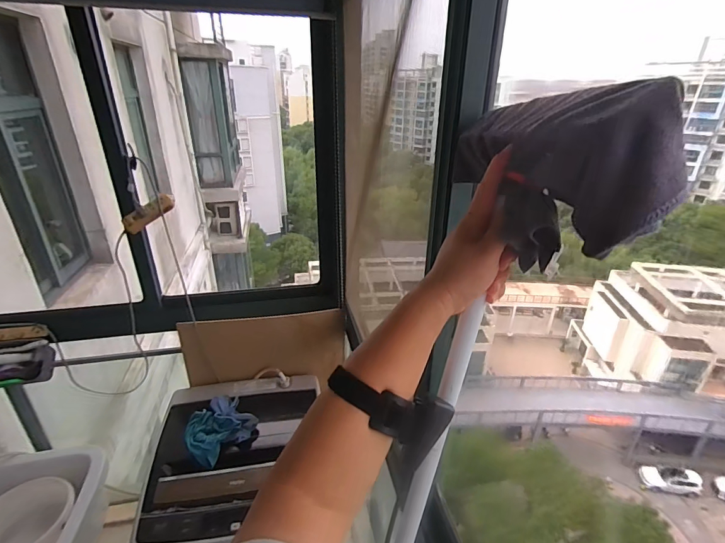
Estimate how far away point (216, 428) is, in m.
1.11
